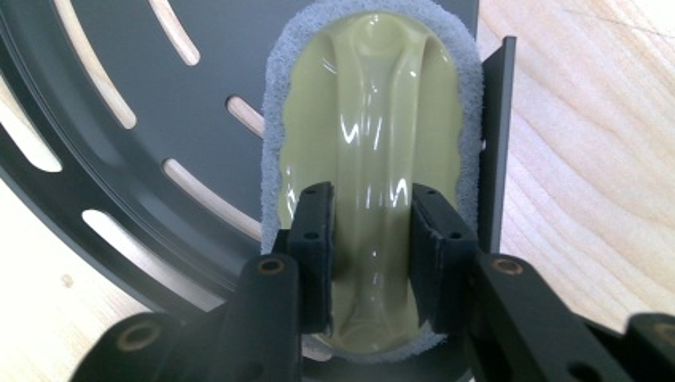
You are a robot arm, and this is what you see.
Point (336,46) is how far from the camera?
approx. 94 mm

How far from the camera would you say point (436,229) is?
approx. 79 mm

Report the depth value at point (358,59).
approx. 92 mm

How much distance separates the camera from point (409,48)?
approx. 93 mm

